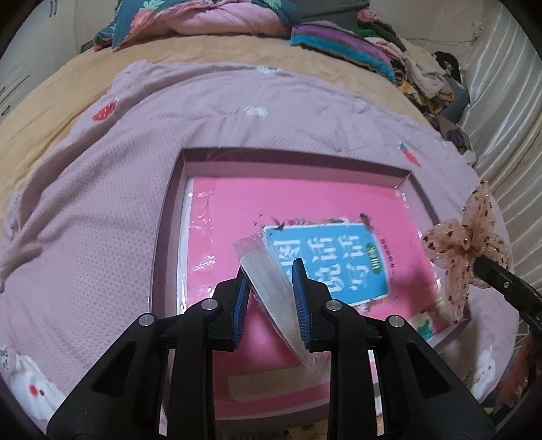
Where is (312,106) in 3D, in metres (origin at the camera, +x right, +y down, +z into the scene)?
(0.077, -0.201, 0.341)

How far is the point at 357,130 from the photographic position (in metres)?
0.331

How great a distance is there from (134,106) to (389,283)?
0.430 meters

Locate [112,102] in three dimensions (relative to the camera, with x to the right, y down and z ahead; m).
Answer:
(-0.253, -0.182, 0.223)

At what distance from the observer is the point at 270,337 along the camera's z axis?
0.454 feet

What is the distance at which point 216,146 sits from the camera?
187mm

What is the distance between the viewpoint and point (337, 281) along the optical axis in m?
0.173

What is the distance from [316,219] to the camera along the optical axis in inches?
8.23

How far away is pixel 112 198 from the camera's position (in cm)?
16.3

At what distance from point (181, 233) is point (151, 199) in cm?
4.6

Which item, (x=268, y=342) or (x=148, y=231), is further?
(x=148, y=231)

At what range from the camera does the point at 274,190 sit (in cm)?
21.8

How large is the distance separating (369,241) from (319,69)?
629 mm

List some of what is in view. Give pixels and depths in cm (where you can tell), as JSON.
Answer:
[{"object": "clear plastic packet", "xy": [271, 270]}, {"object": "lilac blanket", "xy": [101, 186], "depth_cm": 16.5}, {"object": "shallow box", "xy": [169, 202], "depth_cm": 15.3}]

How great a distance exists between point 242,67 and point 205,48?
0.341 meters

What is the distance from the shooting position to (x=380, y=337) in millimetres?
60

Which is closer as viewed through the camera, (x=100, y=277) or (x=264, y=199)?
(x=100, y=277)

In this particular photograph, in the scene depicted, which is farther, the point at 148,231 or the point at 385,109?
the point at 385,109
